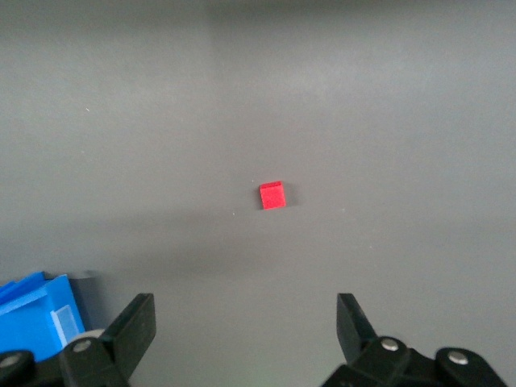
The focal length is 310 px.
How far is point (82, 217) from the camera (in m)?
0.55
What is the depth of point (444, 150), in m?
0.51
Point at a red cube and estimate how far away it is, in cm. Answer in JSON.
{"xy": [271, 191], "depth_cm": 50.3}
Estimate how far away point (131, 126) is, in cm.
50.9
